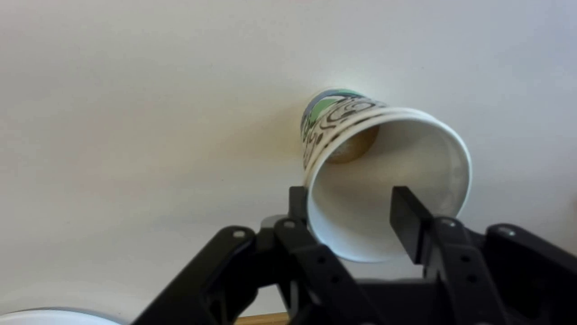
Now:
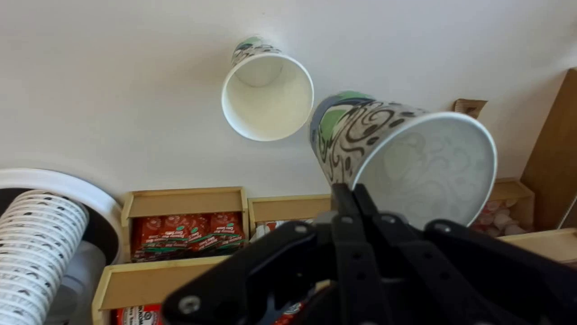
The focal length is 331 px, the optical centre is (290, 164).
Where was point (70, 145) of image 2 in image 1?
[90, 276]
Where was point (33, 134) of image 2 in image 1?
[45, 266]
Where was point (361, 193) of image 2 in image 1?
on the gripper
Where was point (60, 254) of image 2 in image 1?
out of view
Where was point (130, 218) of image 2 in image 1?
out of view
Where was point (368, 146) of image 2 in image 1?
moved
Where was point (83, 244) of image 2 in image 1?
out of view
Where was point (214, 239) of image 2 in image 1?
out of view
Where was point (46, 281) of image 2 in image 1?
out of view
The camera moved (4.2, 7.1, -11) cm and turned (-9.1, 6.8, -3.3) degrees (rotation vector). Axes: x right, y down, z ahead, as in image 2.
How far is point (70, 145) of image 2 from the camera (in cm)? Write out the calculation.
In image 1: (90, 276)
Lens distortion: small
Without the rotation = (90, 276) rotated by (9.1, -6.8, 3.3) degrees = (36, 214)
Shift in y = 214 - 145 = 69 px
Pixels from centre = 214 - 164 = 50 px
Depth = (focal length × move down - pixels from centre × move ahead) / shift = (331 × 7.1 - 50 × (-11)) / 69 = (2350.1 - (-550)) / 69 = 2900.1 / 69 = 42.0 cm
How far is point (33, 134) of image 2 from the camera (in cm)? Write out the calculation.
In image 1: (45, 266)
Lens distortion: small
Without the rotation = (45, 266) rotated by (9.1, -6.8, 3.3) degrees = (-16, 202)
Shift in y = 202 - 134 = 68 px
Pixels from centre = 202 - 164 = 38 px
Depth = (focal length × move down - pixels from centre × move ahead) / shift = (331 × 7.1 - 38 × (-11)) / 68 = (2350.1 - (-418)) / 68 = 2768.1 / 68 = 40.7 cm
